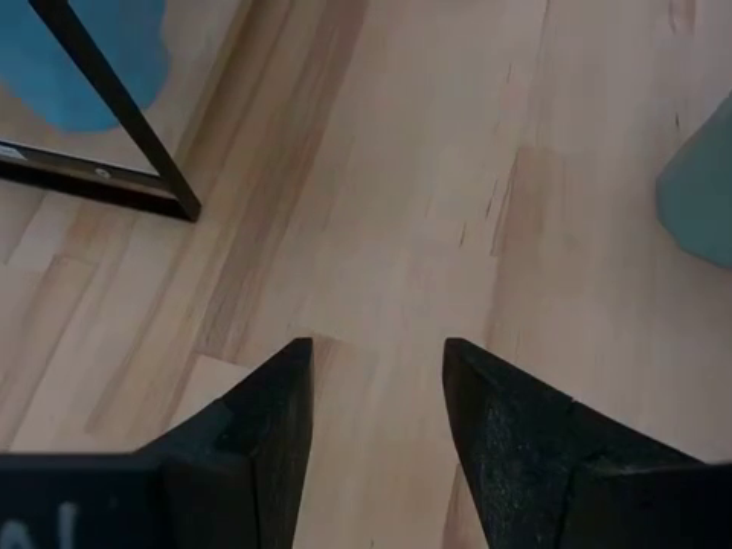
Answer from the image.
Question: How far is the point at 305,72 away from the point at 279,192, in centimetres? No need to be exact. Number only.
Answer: 9

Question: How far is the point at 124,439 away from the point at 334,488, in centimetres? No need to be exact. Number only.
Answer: 10

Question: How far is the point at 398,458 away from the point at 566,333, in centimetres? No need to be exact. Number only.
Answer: 11

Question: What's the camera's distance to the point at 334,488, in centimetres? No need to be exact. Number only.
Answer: 23

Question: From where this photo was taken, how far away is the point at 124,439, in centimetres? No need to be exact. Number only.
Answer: 23

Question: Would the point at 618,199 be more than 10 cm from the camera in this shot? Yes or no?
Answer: yes

